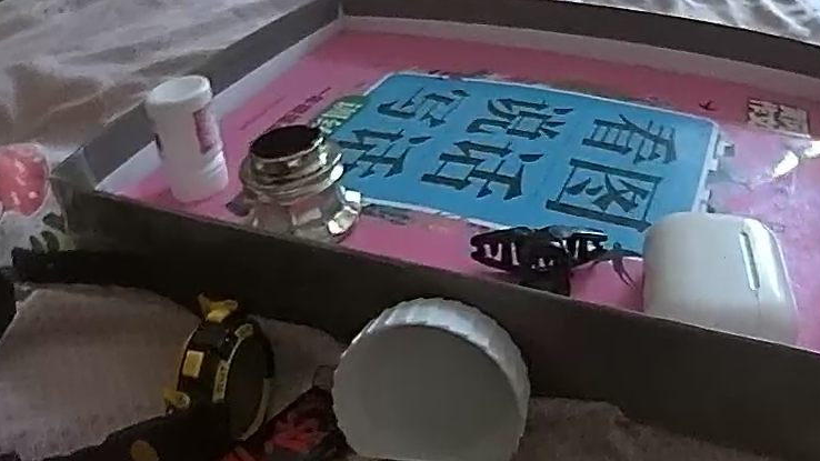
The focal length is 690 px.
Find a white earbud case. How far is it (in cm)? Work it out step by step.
Position in the image: (713, 272)
Endpoints: (643, 257), (793, 286)
Span in the image = sqrt((793 - 643)^2 + (286 - 257)^2) = 153 px
Real span ≈ 4.4 cm
Distance = focal length * real span / span in the image = 690 * 4.4 / 153 = 19.8 cm
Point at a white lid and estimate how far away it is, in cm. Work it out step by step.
Position in the image: (432, 383)
Endpoints: (333, 375), (531, 386)
Span in the image = sqrt((531 - 333)^2 + (386 - 375)^2) = 198 px
Real span ≈ 4.9 cm
Distance = focal length * real span / span in the image = 690 * 4.9 / 198 = 17.1 cm
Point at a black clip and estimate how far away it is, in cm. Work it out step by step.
Position in the image: (541, 252)
Endpoints: (471, 255), (587, 264)
Span in the image = sqrt((587 - 471)^2 + (264 - 255)^2) = 116 px
Real span ≈ 3.6 cm
Distance = focal length * real span / span in the image = 690 * 3.6 / 116 = 21.4 cm
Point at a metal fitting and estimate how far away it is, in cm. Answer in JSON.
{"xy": [297, 191], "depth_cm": 21.6}
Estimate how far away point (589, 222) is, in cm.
23.8
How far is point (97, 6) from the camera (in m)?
0.455
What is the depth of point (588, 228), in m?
0.236
